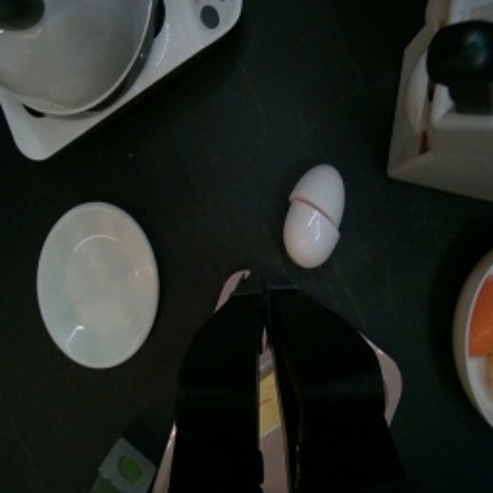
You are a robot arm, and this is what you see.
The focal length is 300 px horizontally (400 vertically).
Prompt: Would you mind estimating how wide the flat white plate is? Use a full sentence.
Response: The span of the flat white plate from edge to edge is 104 millimetres.

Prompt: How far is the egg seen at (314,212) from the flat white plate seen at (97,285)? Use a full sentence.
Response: Measured point to point, the egg and the flat white plate are 182 millimetres apart.

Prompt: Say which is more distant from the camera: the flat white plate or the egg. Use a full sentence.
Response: As for the flat white plate and the egg, the farther away is the flat white plate.

